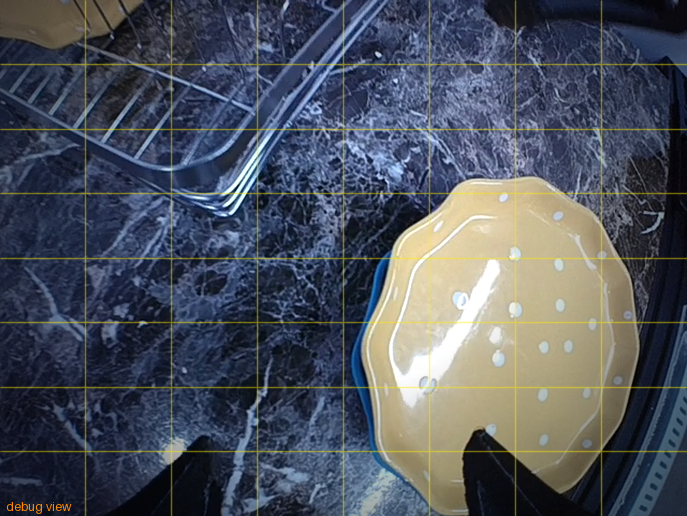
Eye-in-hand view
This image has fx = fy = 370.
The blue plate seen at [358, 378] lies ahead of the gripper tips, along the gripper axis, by 71 millimeters.
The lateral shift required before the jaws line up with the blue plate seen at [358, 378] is 9 millimeters right.
